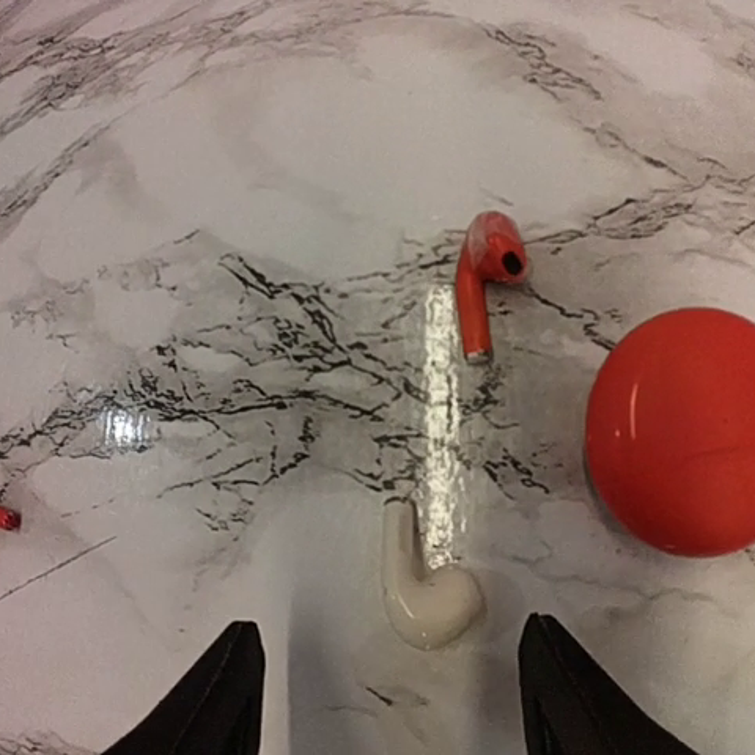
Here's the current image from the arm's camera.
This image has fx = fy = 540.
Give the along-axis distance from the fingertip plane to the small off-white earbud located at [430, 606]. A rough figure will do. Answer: About 1 centimetre.
